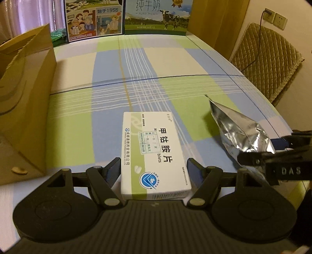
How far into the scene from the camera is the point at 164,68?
13.54 inches

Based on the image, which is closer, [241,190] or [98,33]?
[241,190]

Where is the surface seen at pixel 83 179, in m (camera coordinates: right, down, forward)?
(-0.048, 0.037, 0.084)

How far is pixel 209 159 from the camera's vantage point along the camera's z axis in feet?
0.650

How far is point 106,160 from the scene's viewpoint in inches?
7.10

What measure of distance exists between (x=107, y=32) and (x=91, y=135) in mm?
450

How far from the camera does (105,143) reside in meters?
0.197

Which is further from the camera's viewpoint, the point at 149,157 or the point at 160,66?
the point at 160,66

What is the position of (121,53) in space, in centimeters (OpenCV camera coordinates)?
(-9.8, -20.4, 37.4)

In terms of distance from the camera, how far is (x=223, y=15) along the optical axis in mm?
617

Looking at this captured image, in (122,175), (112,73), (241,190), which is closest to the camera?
(241,190)

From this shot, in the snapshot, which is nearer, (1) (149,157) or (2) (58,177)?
(2) (58,177)

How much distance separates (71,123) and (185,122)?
189mm

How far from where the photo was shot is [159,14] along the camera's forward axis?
446 millimetres

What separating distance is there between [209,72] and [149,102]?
0.216m

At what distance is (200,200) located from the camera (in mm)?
61

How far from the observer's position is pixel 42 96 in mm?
198

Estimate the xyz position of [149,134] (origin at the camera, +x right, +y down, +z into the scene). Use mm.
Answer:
(-7, 11, 156)

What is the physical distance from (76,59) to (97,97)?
0.199m

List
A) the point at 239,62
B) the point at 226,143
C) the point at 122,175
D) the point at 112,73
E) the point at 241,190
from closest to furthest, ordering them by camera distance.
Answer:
the point at 241,190
the point at 122,175
the point at 226,143
the point at 112,73
the point at 239,62

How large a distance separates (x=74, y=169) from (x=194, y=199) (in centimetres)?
16.4

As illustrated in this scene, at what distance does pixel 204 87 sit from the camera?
12.33 inches

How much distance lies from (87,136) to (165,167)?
0.133 m
